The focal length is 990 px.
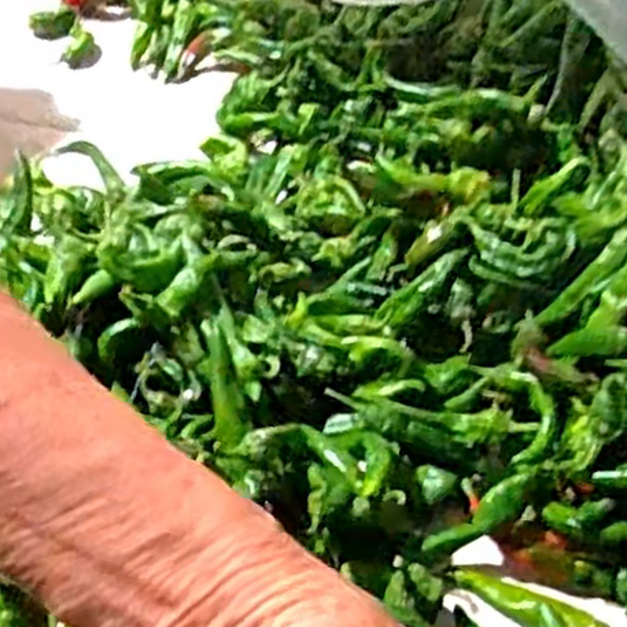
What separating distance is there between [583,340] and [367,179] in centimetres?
24.5

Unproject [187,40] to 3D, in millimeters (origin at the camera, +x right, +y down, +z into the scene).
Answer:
(-131, -281, 1052)

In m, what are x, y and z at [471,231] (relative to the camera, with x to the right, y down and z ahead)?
(0.113, -0.058, 0.723)

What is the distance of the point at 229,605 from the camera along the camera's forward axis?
255 mm

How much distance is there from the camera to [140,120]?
0.998 metres

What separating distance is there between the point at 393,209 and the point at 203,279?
0.584ft

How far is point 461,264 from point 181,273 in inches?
7.92

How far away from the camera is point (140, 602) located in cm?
26.4

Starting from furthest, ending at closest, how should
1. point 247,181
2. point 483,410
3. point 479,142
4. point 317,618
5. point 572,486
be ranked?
point 247,181, point 479,142, point 483,410, point 572,486, point 317,618

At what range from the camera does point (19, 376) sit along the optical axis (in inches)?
10.80

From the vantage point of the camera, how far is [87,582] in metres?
0.269

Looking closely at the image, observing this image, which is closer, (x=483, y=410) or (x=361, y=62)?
(x=483, y=410)

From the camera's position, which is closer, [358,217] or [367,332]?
[367,332]

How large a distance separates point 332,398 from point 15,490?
41.0cm

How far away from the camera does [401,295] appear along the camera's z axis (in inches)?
28.97

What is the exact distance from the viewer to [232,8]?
1.005 meters

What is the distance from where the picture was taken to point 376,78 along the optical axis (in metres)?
0.883

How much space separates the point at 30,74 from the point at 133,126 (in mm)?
150

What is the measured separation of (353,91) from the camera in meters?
0.902

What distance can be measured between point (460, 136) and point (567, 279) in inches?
6.56

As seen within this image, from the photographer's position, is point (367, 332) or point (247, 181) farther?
point (247, 181)

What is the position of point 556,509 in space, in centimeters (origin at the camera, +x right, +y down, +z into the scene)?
(15.2, 12.3, 61.4)

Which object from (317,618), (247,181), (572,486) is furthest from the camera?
(247,181)
